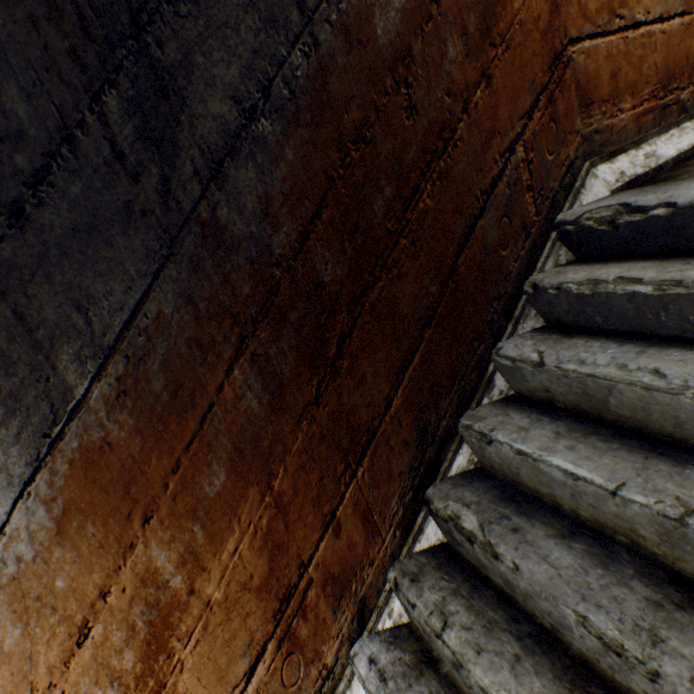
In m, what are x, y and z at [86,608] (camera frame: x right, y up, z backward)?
(-0.65, -0.65, -0.97)

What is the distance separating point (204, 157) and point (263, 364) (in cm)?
55

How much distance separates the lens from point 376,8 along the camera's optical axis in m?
1.10

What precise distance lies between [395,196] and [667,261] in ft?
2.96

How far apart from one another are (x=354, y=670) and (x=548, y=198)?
1.93m

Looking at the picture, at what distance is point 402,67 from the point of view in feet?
3.81

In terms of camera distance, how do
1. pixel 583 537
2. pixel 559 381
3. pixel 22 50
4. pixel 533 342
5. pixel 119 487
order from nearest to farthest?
pixel 22 50, pixel 119 487, pixel 583 537, pixel 559 381, pixel 533 342

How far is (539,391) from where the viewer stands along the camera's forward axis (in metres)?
1.37

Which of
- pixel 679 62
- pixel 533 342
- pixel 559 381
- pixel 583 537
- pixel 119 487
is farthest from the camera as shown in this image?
pixel 679 62

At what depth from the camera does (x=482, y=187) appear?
1.37 m

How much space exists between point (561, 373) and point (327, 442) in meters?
0.80

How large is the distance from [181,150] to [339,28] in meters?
0.57

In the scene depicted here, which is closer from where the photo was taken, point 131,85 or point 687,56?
point 131,85

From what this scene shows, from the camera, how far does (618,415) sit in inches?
44.8

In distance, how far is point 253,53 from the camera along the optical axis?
3.18 ft

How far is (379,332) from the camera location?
1255mm

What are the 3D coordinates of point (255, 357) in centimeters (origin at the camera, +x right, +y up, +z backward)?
(-25, -3, -108)

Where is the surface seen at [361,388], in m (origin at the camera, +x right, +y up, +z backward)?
(0.05, -0.14, -1.25)

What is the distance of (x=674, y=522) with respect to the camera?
0.86 meters

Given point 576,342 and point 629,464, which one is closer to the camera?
point 629,464

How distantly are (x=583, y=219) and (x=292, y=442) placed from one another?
1.37 meters

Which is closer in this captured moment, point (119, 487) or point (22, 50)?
point (22, 50)

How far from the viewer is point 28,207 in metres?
0.82
